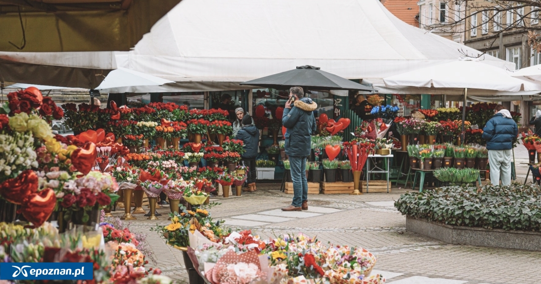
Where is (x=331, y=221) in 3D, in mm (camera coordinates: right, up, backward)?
(958, -1247, -9633)

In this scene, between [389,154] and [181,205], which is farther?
[389,154]

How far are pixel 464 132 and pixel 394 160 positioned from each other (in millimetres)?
1907

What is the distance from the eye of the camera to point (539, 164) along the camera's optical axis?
41.1 feet

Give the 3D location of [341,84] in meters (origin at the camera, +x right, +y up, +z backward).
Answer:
(1.47, 1.18, -12.66)

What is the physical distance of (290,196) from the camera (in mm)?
13031

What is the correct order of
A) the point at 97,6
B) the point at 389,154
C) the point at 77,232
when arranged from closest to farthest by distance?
the point at 77,232 < the point at 97,6 < the point at 389,154

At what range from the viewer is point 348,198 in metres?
12.7

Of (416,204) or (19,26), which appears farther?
(416,204)

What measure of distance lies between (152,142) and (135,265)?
10893 millimetres

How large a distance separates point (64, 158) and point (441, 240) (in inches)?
236

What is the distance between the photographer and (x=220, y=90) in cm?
1482

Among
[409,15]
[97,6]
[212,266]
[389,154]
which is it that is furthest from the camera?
[409,15]

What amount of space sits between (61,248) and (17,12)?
3.26 m

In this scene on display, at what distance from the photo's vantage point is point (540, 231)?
7508 millimetres

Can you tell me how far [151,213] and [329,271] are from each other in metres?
5.98

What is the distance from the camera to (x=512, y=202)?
7.99 metres

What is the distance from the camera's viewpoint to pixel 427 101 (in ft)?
55.7

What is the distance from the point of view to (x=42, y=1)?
16.7 feet

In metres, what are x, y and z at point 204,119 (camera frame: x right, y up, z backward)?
(-1.36, 0.47, -12.70)

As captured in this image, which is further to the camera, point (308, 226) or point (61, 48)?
point (308, 226)

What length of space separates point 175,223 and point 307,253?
145cm

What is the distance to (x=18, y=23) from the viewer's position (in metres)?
5.33
